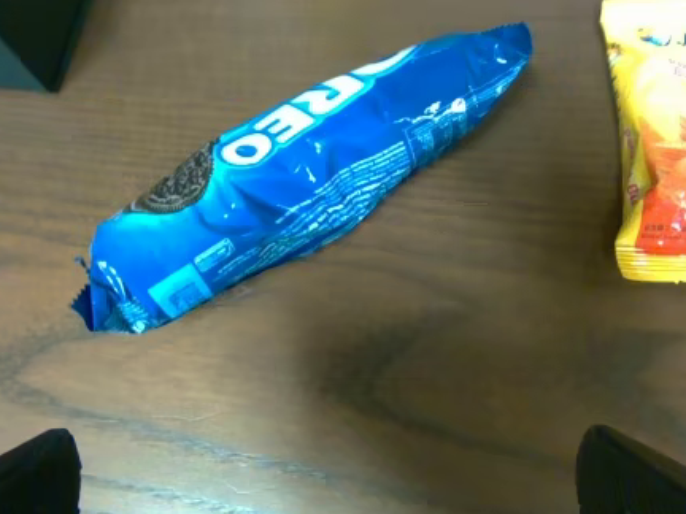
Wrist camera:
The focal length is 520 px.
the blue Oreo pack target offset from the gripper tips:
1.4 centimetres to the left, 2.7 centimetres up, 10.4 centimetres forward.
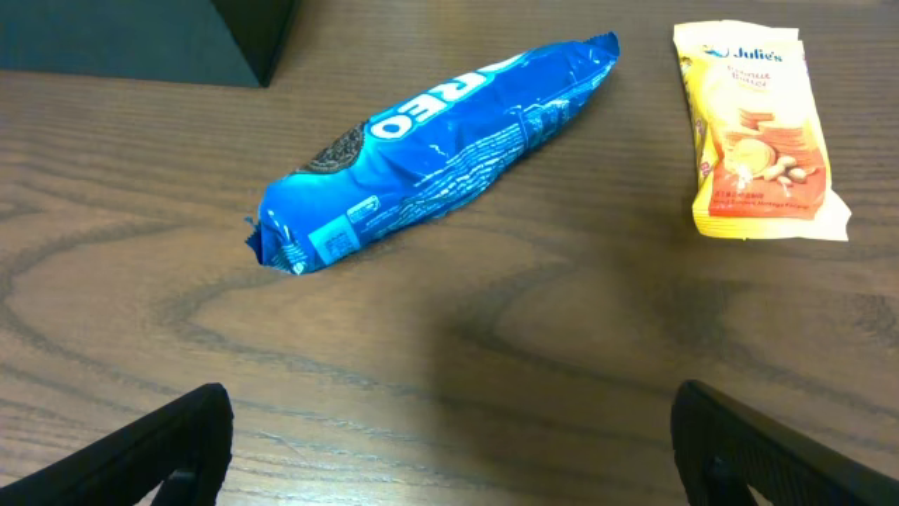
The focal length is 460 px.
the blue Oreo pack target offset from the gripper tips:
1.2 centimetres to the left, 2.6 centimetres up, 12.0 centimetres forward.
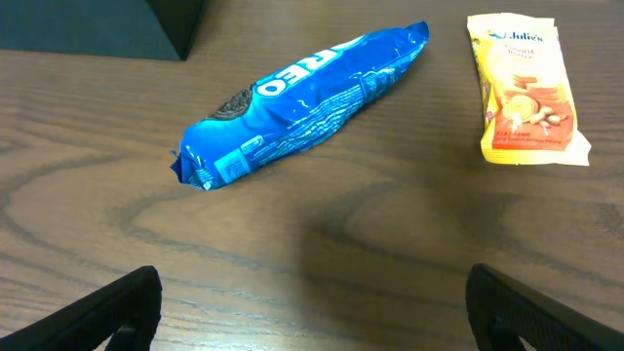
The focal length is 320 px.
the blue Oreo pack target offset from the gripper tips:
1.8 centimetres to the left, 2.3 centimetres up, 11.7 centimetres forward.
